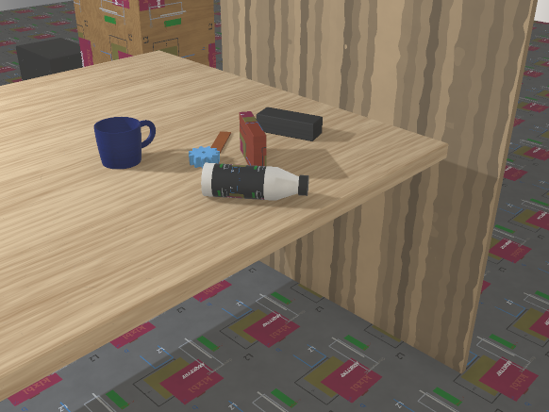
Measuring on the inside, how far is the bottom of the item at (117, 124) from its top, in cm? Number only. 6
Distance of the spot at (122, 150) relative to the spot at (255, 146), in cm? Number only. 21
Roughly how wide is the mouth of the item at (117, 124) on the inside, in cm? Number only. 7
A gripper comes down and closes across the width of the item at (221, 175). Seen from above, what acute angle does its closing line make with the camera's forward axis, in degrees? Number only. 7
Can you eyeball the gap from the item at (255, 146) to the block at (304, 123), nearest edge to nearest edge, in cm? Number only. 7
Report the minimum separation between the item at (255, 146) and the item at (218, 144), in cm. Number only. 3
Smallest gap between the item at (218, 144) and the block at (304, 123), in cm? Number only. 5
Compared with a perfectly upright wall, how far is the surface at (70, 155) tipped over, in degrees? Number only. 90
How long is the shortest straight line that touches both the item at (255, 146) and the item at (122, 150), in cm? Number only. 14
